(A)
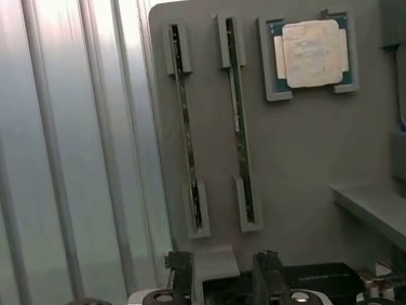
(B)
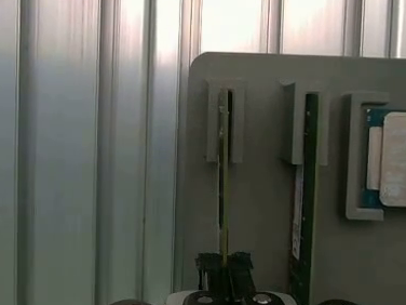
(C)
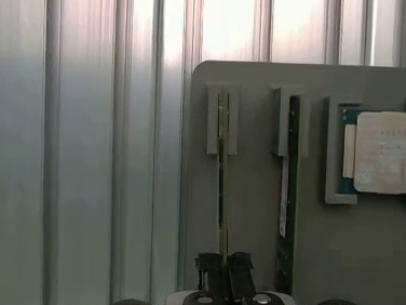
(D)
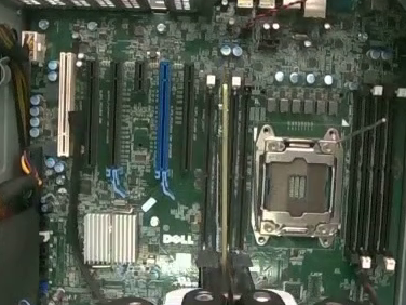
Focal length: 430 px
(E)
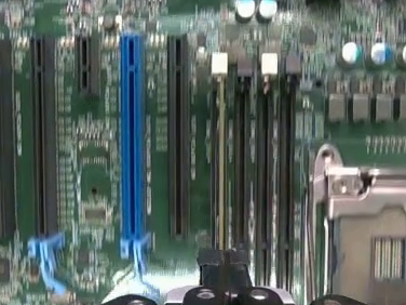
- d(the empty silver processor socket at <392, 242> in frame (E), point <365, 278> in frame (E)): 0.8 inches
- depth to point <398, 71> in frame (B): 7.9 inches
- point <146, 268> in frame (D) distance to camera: 14.8 inches
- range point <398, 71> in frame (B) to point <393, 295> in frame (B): 4.3 inches
